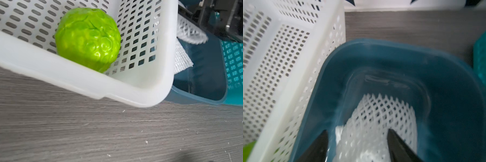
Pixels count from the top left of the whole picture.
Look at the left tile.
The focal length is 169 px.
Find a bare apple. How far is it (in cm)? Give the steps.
Location: (87, 39)
Endpoints: (58, 23), (119, 49)
Size in the image = sqrt((119 - 58)^2 + (49 - 23)^2) = 66 px
Actual size: about 6.6 cm
Distance from the camera = focal length * actual size / size in the image = 169 * 6.6 / 66 = 16.9 cm
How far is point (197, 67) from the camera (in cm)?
32.4
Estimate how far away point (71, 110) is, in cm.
20.0
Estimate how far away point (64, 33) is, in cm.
16.0
